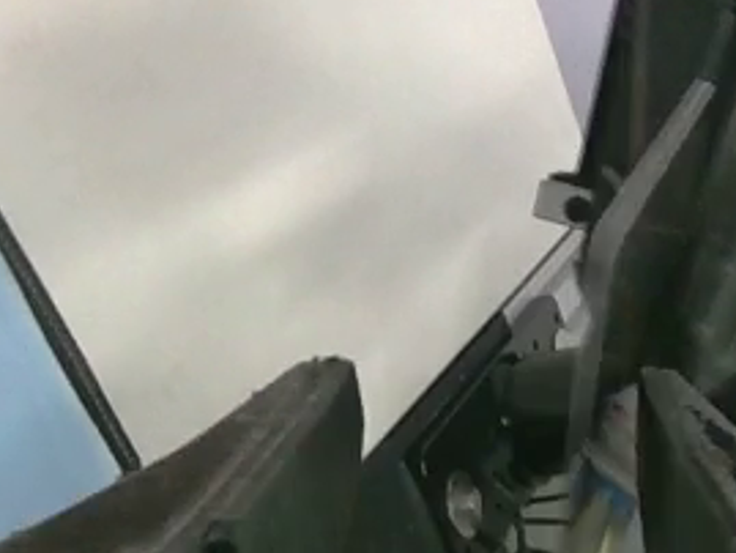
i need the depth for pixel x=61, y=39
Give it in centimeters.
Roughly 34 cm.
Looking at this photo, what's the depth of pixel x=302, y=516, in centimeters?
About 12 cm from the camera.
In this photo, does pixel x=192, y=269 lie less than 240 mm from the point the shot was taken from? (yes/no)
No
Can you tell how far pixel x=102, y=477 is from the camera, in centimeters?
The camera is 31 cm from pixel x=102, y=477.
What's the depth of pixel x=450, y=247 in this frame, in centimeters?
Roughly 53 cm from the viewpoint.
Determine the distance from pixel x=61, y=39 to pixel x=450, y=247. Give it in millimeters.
238 mm
